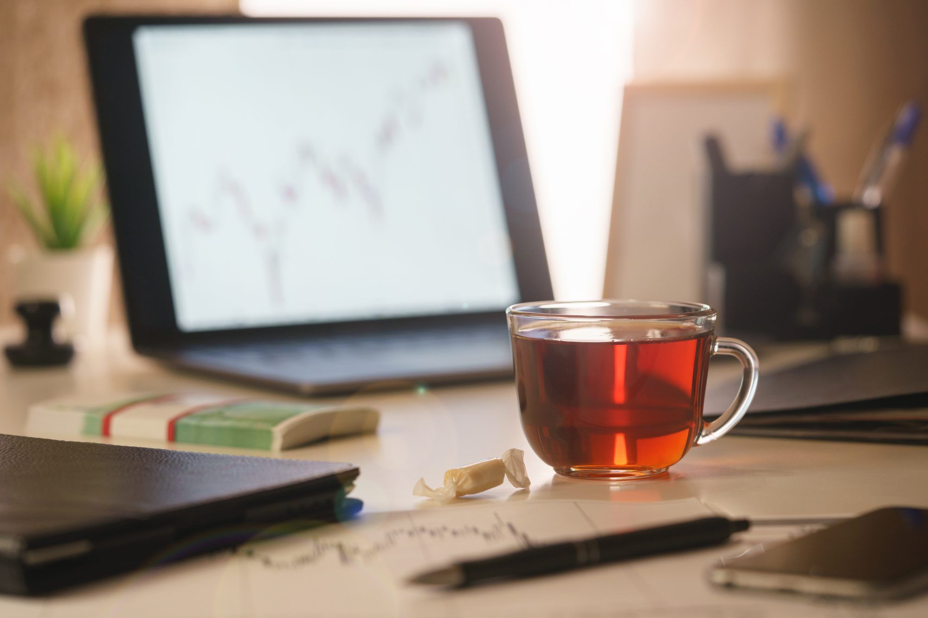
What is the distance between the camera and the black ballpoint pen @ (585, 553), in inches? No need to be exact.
Close to 21 in.
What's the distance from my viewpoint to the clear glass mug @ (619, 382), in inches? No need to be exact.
Close to 25 in.
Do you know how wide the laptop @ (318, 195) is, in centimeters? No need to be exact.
34 cm wide.
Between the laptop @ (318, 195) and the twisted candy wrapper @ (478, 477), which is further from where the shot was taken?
the laptop
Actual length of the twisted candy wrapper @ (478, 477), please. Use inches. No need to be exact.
That's around 2 in.
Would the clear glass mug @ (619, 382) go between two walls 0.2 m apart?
yes
